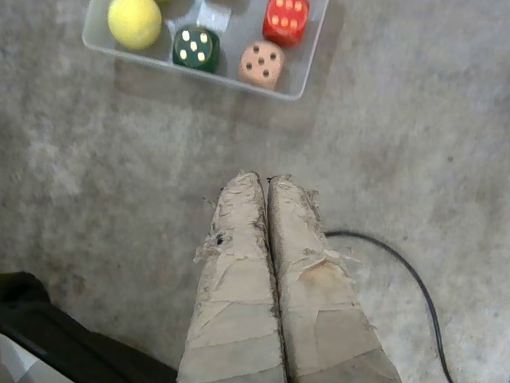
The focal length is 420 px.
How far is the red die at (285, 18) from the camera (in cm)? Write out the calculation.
Real span ≈ 4.9 cm
Edges: (265, 12), (305, 25)
Span in the image = sqrt((305 - 265)^2 + (25 - 12)^2) = 42 px
Depth = focal length * real span / span in the image = 420 * 4.9 / 42 = 49.0 cm
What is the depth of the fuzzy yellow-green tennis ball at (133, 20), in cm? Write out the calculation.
Real span ≈ 6.2 cm
Edges: (107, 20), (161, 20)
Span in the image = 161 - 107 = 54 px
Depth = focal length * real span / span in the image = 420 * 6.2 / 54 = 48.2 cm
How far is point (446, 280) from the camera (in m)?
0.551
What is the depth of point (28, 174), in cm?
57.5
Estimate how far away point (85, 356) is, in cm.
37.9
